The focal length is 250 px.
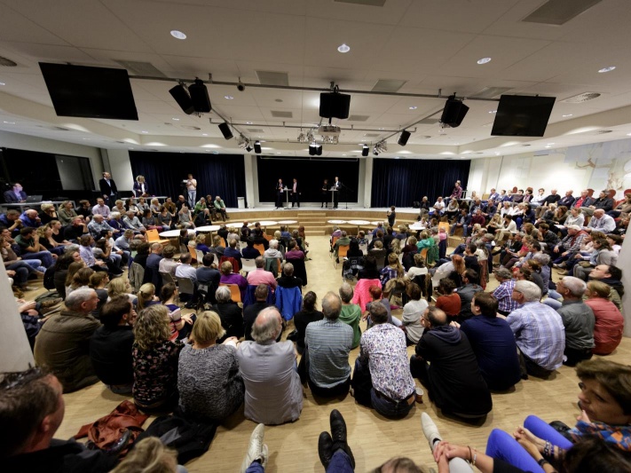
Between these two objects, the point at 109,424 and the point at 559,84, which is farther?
the point at 559,84

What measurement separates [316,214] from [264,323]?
10.00 meters

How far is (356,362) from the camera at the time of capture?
234 cm

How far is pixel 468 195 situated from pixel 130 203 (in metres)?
17.0

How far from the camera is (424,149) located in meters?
11.5

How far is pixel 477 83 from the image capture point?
4045 millimetres

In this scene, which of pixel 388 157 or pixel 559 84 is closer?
pixel 559 84

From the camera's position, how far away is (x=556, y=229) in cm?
690

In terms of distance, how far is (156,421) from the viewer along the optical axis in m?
1.89

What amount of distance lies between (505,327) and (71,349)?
3953 mm

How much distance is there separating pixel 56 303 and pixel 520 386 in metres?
5.85

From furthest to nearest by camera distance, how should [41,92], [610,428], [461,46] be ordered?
[41,92]
[461,46]
[610,428]

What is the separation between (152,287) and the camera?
9.28 feet

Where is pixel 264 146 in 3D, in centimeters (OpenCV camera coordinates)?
(-231, -411, 1154)

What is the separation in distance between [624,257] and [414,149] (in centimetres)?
940

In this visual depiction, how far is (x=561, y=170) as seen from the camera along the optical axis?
373 inches

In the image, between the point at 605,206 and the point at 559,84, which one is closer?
the point at 559,84

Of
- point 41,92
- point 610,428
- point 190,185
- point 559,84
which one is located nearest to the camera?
point 610,428

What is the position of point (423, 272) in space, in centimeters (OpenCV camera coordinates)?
(181, 60, 406)

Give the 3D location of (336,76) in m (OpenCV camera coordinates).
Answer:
(0.35, -2.56, 3.98)

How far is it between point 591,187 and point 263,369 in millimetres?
12650

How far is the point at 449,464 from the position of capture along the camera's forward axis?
4.55 ft

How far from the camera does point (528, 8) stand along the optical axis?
7.28 feet
